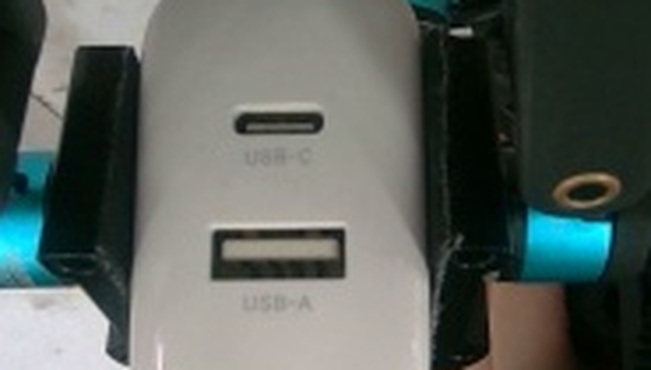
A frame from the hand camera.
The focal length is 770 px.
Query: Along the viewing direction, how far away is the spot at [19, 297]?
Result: 30.6 cm
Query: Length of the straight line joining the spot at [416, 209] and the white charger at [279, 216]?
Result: 1.6 cm
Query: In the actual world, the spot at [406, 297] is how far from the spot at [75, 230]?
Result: 3.7 cm
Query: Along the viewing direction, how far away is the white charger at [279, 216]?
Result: 8.6 cm
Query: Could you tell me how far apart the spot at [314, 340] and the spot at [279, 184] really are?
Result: 1.8 cm
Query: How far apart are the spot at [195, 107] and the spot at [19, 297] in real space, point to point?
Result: 24.6 cm
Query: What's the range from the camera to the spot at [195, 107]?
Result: 9.1 cm
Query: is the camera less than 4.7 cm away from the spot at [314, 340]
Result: no
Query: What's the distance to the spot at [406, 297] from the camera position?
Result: 8.5 cm
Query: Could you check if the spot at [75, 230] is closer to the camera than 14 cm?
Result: yes
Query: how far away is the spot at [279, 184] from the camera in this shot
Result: 8.7 cm
